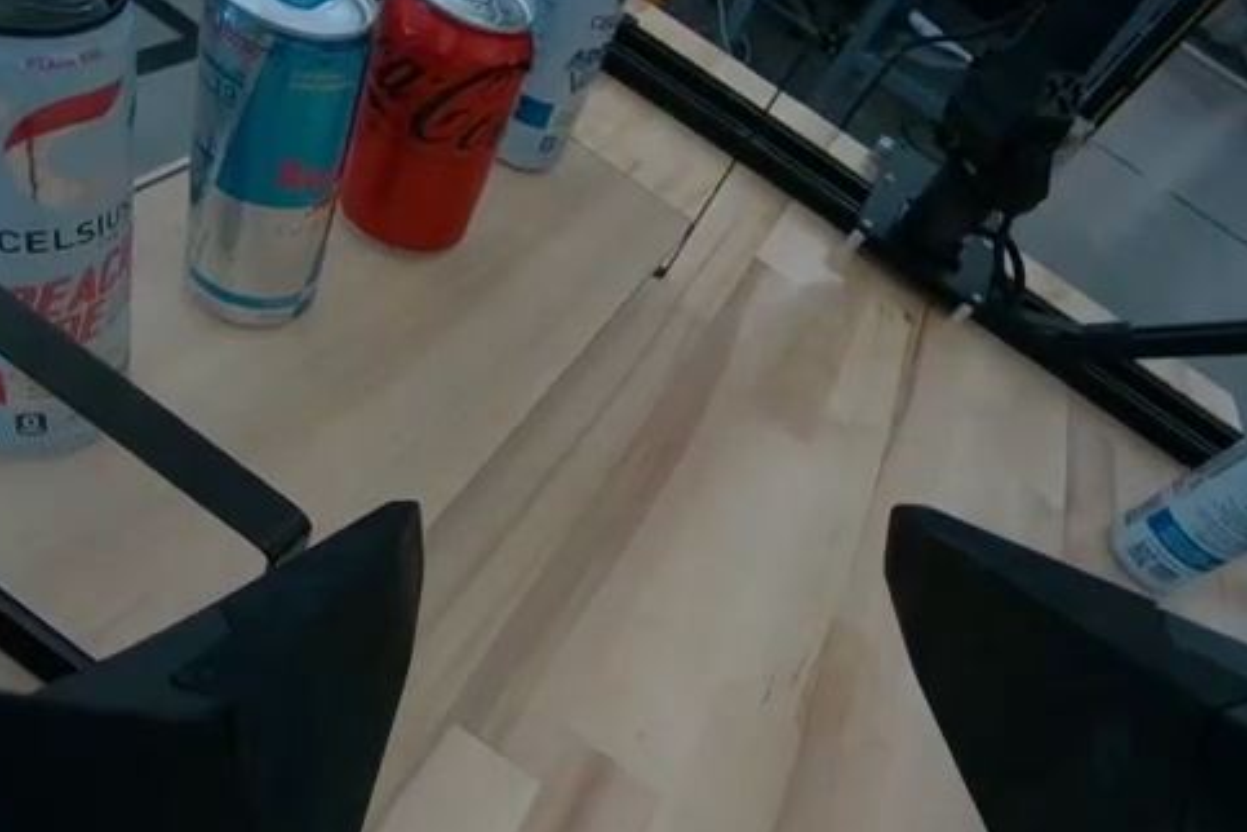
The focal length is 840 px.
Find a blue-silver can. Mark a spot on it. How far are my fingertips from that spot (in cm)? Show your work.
Where the fingertips would meet: pixel (674, 549), depth: about 11.0 cm
Blue-silver can: pixel (282, 122), depth: about 27.2 cm
Forward = object depth - fingertip depth = 27.2 - 11.0 = 16.2 cm
Right of the fingertips: about -11.3 cm
Down from the fingertips: about -11.1 cm
Total distance = sqrt(forward^2 + right^2 + down^2) = sqrt(16.2^2 + (-11.3)^2 + (-11.1)^2) = 22.7 cm
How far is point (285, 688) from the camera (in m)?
0.067
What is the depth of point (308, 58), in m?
0.259
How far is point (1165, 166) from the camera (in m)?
4.118
